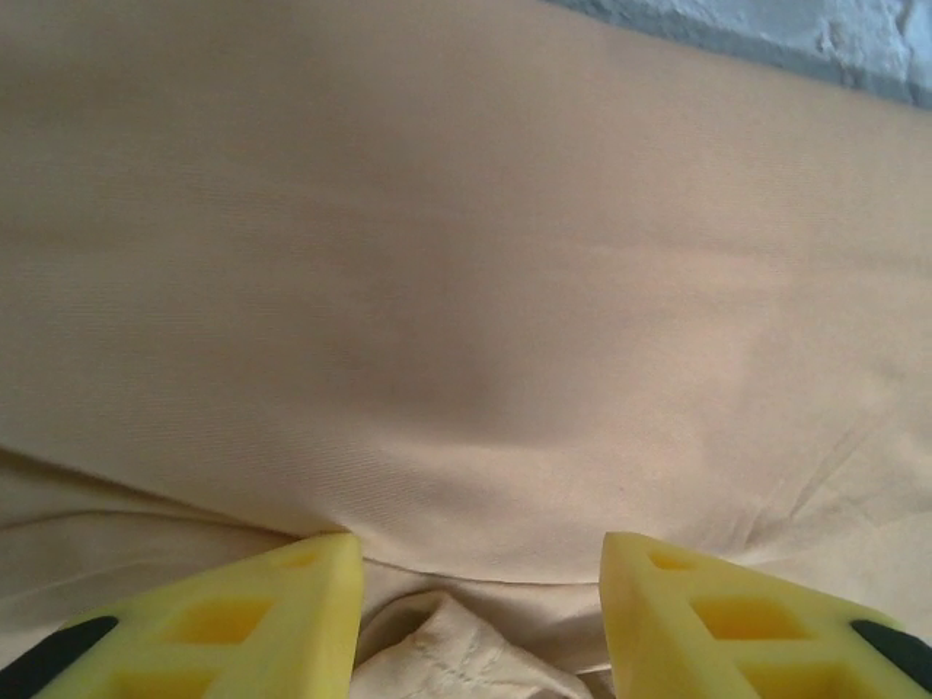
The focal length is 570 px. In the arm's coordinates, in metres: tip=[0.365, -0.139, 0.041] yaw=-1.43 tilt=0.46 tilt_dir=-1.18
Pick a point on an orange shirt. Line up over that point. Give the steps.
Orange shirt: pixel (466, 291)
Where the gripper would land: (426, 488)
Offset right in the image: about 0.009 m
Offset up in the image: about 0.040 m
Image right, in the arm's axes = (cos(yaw), sin(yaw)) = (cos(-1.43), sin(-1.43)) = (0.140, -0.990)
Image up, in the arm's axes = (-sin(yaw), cos(yaw)) = (0.990, 0.140)
Move = offset right * image right + offset up * image up = 0.009 * (0.140, -0.990) + 0.040 * (0.990, 0.140) = (0.041, -0.003) m
Goal = tip + move = (0.365, -0.139) + (0.041, -0.003) = (0.406, -0.142) m
Length of the move = sqrt(0.041^2 + (-0.003)^2) = 0.041 m
Lined up to begin with (within 0.02 m)? 0.041 >= 0.02, so no
